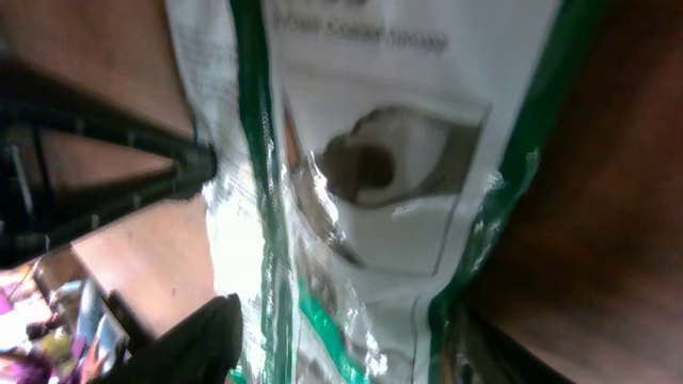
Which object has the greater depth, the spot at (440, 113) or the spot at (96, 126)?
Answer: The spot at (96, 126) is deeper.
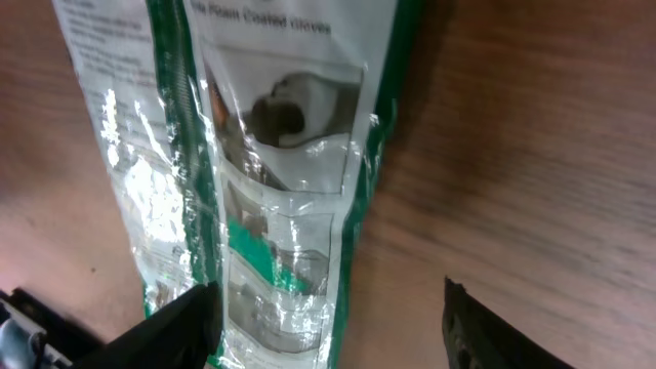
Which object has the greater depth, the spot at (623, 236) or the spot at (315, 271)?
Answer: The spot at (315, 271) is deeper.
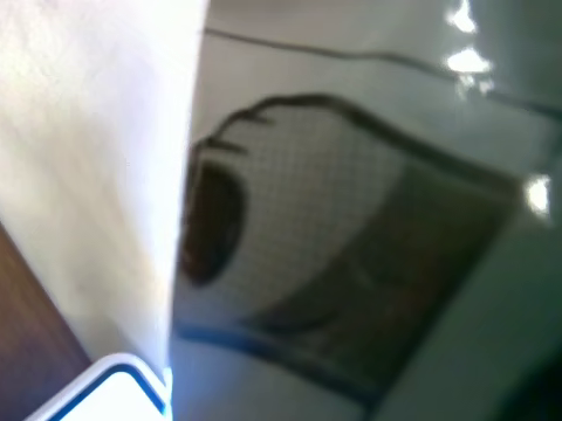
Which object has the greater depth, the spot at (73, 219) or the spot at (169, 60)?
Answer: The spot at (73, 219) is deeper.
